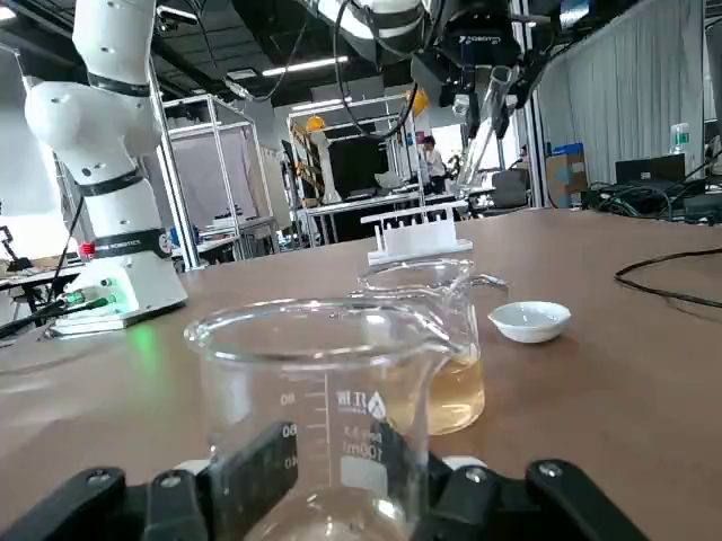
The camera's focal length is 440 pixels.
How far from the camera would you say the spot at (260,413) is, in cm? ~12cm
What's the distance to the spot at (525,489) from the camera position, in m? ~0.11m
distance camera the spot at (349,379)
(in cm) ~11cm
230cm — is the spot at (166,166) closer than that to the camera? Yes
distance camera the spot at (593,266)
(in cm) ~60cm
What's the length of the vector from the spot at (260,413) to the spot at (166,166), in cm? ~142cm
